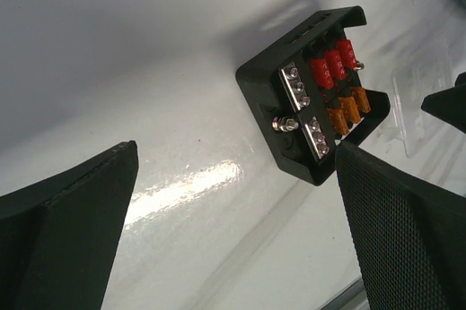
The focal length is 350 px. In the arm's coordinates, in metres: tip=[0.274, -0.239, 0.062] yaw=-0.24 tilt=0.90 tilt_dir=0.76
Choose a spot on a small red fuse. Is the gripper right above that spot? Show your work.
Small red fuse: at (320, 71)
Where the gripper would land: (168, 122)
Error right in the image ≈ 0.084 m
Error up in the image ≈ 0.028 m
Image right, in the arm's axes = (cos(yaw), sin(yaw)) = (cos(-0.24), sin(-0.24)) = (0.971, -0.238)
Image up, in the arm's axes = (-sin(yaw), cos(yaw)) = (0.238, 0.971)
Move = error right · image right + error up · image up = 0.084 · (0.971, -0.238) + 0.028 · (0.238, 0.971) = (0.088, 0.007) m
Goal = tip + move = (0.274, -0.239) + (0.088, 0.007) = (0.362, -0.232) m
Distance to move = √(0.088² + 0.007²) = 0.088 m
Lined up (within 0.02 m)? 0.088 ≥ 0.02, so no
